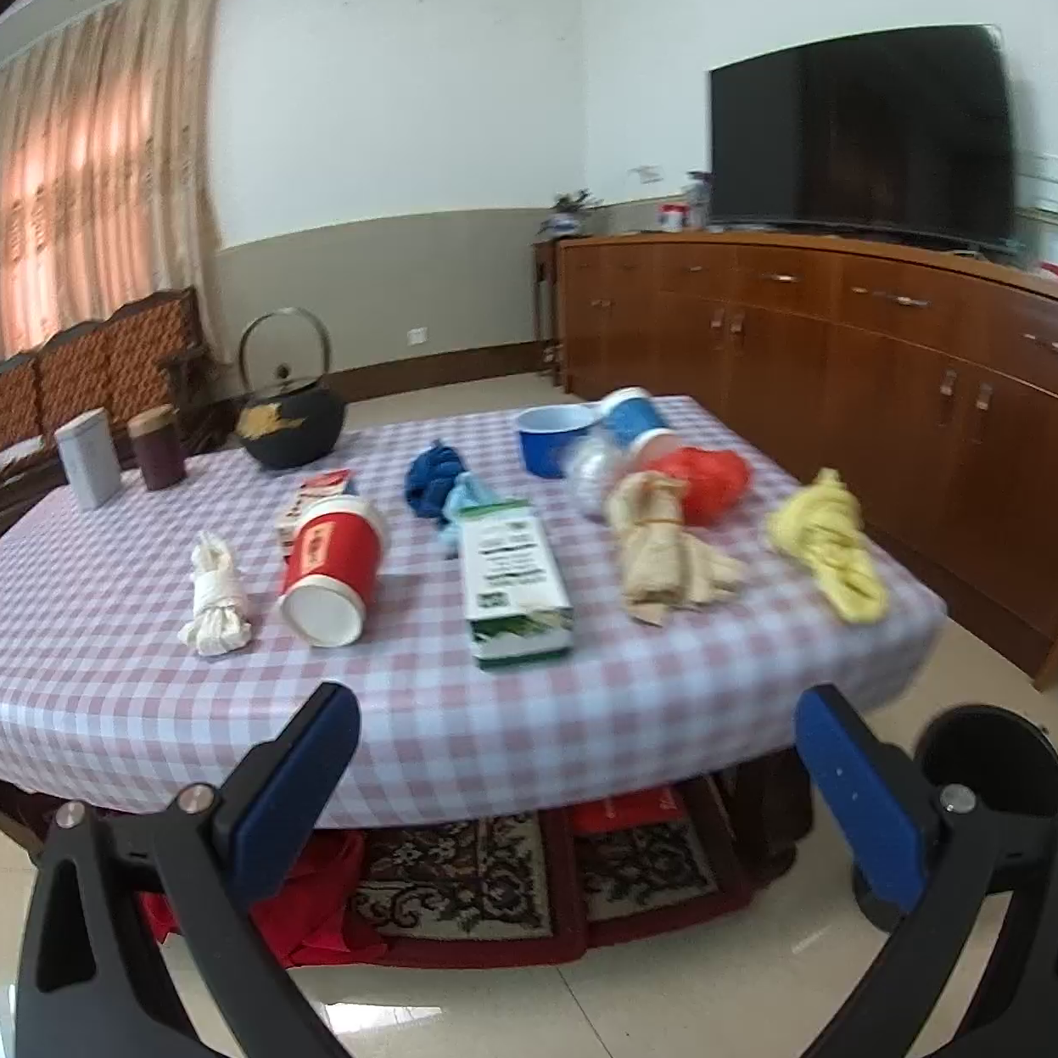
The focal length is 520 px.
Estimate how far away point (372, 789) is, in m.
0.251
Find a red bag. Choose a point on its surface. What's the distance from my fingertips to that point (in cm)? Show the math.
Where the fingertips would meet: at (571, 674), depth: about 13.1 cm
Red bag: at (716, 476), depth: about 39.0 cm
Forward = object depth - fingertip depth = 39.0 - 13.1 = 25.9 cm
Right of the fingertips: about 11.2 cm
Down from the fingertips: about -8.3 cm
Total distance = sqrt(forward^2 + right^2 + down^2) = sqrt(25.9^2 + 11.2^2 + (-8.3)^2) = 29.4 cm
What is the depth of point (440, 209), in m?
2.264
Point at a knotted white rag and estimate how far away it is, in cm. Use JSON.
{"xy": [216, 629], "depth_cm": 27.7}
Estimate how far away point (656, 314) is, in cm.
167.7
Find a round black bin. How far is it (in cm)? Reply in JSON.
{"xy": [985, 747], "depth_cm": 45.6}
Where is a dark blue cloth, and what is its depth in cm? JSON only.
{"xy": [433, 472], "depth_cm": 43.8}
